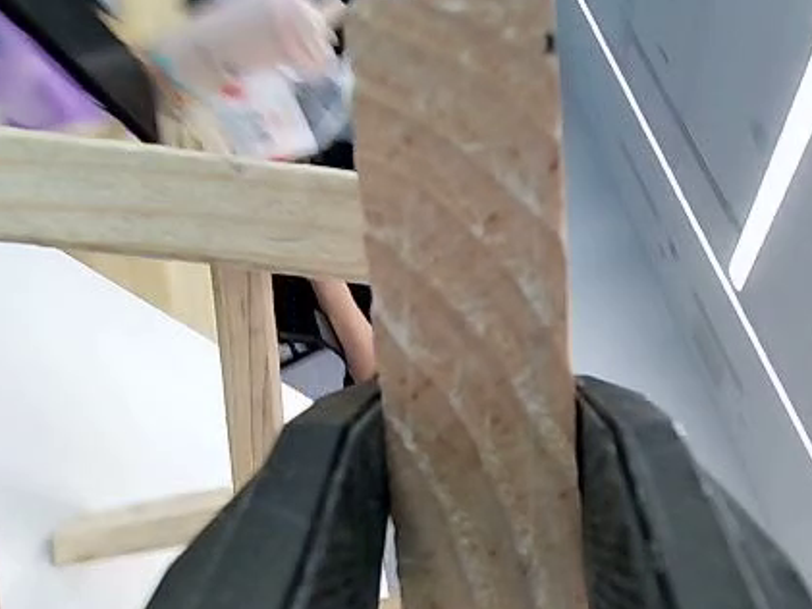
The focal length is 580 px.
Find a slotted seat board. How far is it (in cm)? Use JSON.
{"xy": [461, 218], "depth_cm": 8.0}
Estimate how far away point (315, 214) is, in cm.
11.3
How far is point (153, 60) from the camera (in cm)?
51.2
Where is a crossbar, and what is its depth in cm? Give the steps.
Position in the image: (81, 185)
Endpoints: (94, 249), (105, 142)
Apparent size = √((105 - 94)² + (249 - 142)²) = 108 px
Real size ≈ 2.0 cm
Distance from the camera = focal length · real size / apparent size = 580 · 2.0 / 108 = 10.7 cm
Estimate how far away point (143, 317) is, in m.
0.448
